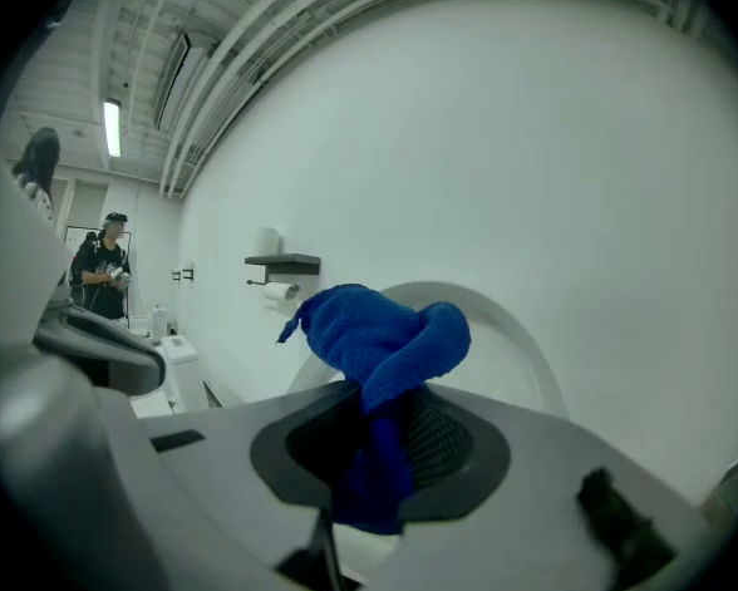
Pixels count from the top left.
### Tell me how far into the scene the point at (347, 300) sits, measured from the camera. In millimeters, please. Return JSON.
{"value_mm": 111}

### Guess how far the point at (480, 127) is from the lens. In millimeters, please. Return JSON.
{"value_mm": 290}

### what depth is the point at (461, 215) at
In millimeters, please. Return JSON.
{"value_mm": 324}

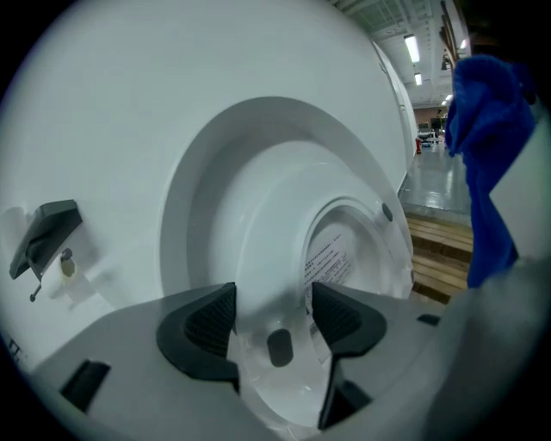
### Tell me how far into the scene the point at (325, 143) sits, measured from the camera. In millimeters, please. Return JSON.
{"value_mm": 178}

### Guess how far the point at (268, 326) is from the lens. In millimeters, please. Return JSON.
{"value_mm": 77}

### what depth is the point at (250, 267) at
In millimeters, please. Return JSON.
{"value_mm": 98}

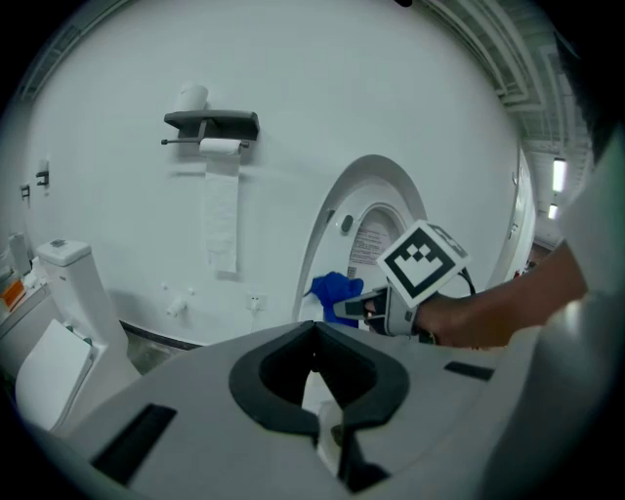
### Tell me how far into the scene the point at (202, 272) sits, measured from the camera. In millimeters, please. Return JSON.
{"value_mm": 494}

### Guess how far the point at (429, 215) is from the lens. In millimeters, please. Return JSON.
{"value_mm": 573}

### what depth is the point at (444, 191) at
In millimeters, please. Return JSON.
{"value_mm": 551}

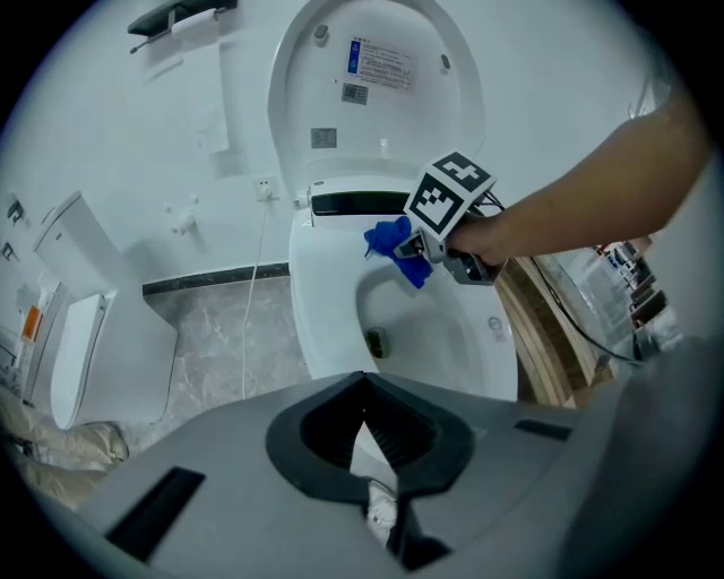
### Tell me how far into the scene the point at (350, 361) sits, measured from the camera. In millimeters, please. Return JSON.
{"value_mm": 208}

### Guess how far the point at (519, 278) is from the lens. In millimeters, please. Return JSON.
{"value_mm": 803}

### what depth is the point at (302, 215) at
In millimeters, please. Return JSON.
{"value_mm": 306}

